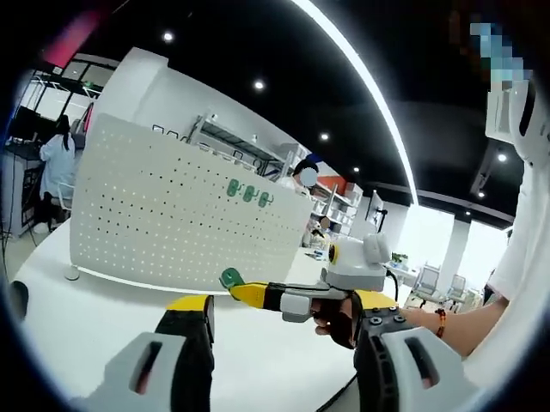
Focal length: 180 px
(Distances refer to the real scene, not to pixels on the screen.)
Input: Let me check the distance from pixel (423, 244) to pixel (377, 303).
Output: 5.72 metres
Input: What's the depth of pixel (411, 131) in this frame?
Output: 2.21 metres
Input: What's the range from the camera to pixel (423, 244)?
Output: 3.96 metres
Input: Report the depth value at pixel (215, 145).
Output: 2.66 metres
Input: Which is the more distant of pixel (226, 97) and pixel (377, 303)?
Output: Pixel (226, 97)
